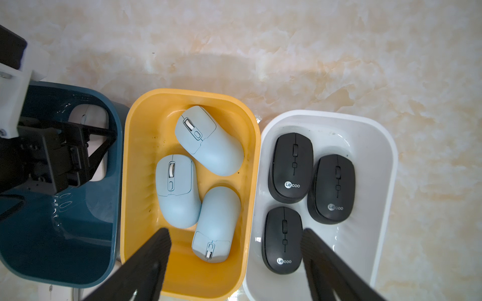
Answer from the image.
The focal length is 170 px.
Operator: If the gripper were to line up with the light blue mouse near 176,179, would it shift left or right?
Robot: Left.
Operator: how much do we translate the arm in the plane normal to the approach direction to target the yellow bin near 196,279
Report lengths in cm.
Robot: 5.6 centimeters to the left, 17.2 centimeters down.
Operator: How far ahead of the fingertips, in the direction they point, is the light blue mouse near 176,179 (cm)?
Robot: Around 12.7 centimeters.
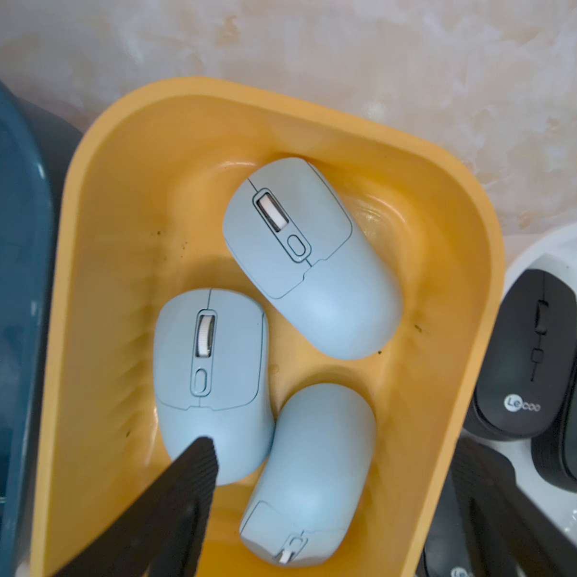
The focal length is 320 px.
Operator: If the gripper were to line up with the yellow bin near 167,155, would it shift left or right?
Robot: Left.
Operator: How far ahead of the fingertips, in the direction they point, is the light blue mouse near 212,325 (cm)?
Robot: Around 7.0 centimeters.
